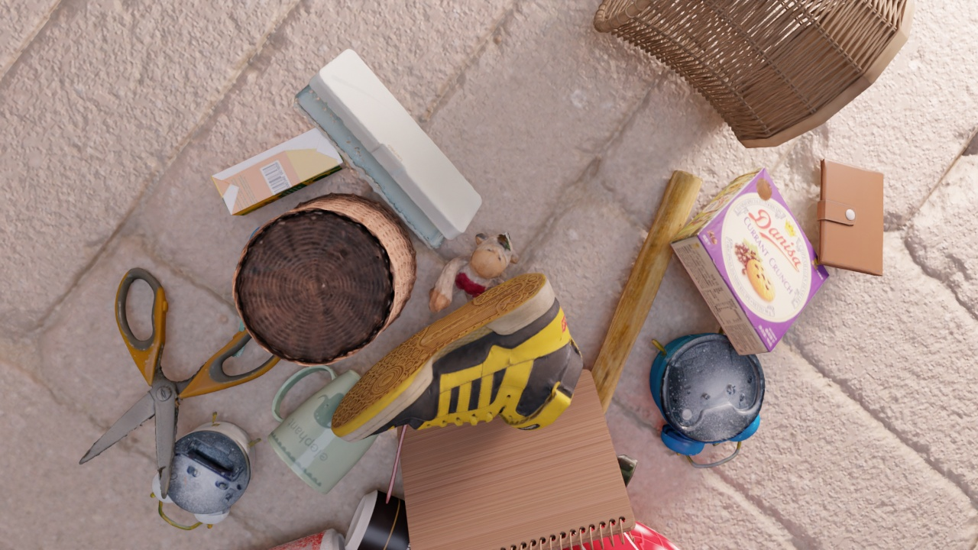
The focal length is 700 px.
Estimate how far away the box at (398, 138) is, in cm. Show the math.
Opposite edges: (320, 68), (464, 232)
Real size across the view ≈ 20.8 cm
Size in the image = sqrt((464 - 320)^2 + (232 - 68)^2) = 218 px
Depth = focal length * real size / size in the image = 700 * 20.8 / 218 = 66.8 cm
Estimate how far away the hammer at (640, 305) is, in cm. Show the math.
Opposite edges: (692, 173), (598, 396)
Real size across the view ≈ 25.6 cm
Size in the image = sqrt((692 - 598)^2 + (396 - 173)^2) = 242 px
Depth = focal length * real size / size in the image = 700 * 25.6 / 242 = 74.0 cm
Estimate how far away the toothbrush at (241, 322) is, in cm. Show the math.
Opposite edges: (254, 229), (238, 357)
Real size across the view ≈ 13.0 cm
Size in the image = sqrt((254 - 238)^2 + (357 - 229)^2) = 129 px
Depth = focal length * real size / size in the image = 700 * 13.0 / 129 = 70.5 cm
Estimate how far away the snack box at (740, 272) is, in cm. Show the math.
Opposite edges: (712, 199), (790, 326)
Real size across the view ≈ 15.6 cm
Size in the image = sqrt((790 - 712)^2 + (326 - 199)^2) = 149 px
Depth = focal length * real size / size in the image = 700 * 15.6 / 149 = 73.3 cm
